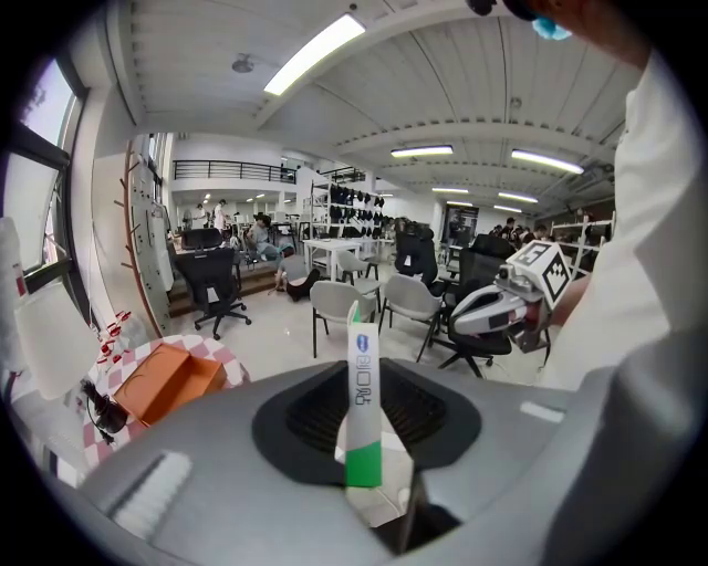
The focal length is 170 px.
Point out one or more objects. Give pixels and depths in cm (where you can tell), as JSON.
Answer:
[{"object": "box", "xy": [167, 384]}, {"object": "package", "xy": [362, 412], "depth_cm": 9.8}]

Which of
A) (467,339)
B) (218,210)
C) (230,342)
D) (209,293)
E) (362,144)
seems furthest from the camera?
(218,210)

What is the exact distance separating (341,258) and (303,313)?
0.85m

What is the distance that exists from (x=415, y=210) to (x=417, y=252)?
3687 mm

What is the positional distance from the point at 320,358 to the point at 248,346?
725mm

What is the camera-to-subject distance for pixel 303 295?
7.755 feet

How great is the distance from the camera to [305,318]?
192.2cm

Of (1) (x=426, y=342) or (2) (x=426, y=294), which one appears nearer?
(2) (x=426, y=294)

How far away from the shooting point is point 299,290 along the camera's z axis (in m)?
2.22

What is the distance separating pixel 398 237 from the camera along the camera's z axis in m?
2.54

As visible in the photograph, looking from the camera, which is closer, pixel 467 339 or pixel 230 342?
pixel 467 339

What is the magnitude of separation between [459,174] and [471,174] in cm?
35.8

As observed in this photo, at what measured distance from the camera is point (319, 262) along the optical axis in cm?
365.7

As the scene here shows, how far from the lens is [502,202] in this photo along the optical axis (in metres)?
4.47

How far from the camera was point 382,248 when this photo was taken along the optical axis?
511.0cm

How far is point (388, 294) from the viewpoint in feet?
4.36

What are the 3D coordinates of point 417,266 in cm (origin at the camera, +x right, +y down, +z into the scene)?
(88.7, -20.0, 239.3)

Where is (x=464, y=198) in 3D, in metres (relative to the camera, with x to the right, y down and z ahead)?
(3.646, -2.824, 4.832)
